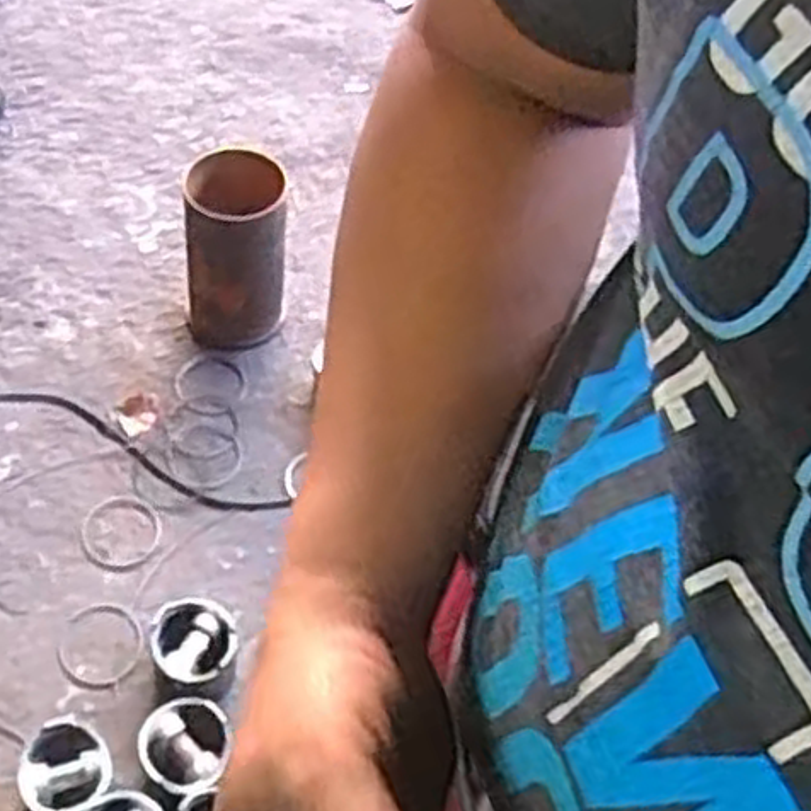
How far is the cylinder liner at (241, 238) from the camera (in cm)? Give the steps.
Edge pixels: (235, 147), (235, 351)
Physical span ≈ 27.8 cm
Apparent span = 351 - 147 = 204 px
Focal length ≈ 1150 px
Depth = focal length × physical span / apparent span = 1150 × 27.8 / 204 = 156.7 cm
